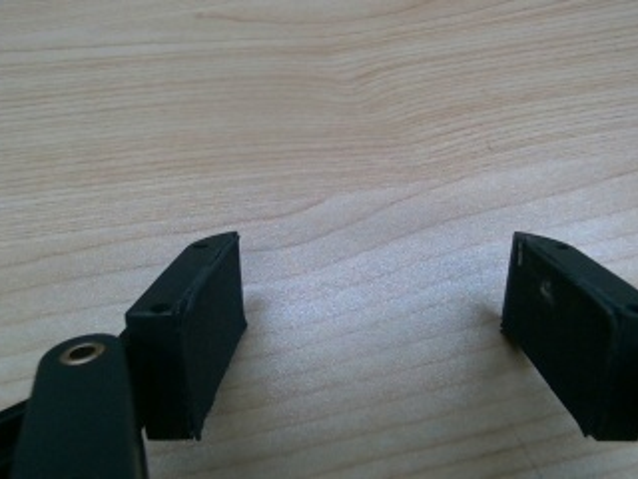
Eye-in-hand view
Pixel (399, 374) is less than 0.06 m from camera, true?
no
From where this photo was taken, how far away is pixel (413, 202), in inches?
roughly 4.9 in
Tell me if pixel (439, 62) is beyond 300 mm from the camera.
no
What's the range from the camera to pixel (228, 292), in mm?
roughly 84 mm
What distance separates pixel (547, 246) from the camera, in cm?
roughly 8.3 cm
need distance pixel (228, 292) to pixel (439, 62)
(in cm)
roughly 11.7 cm
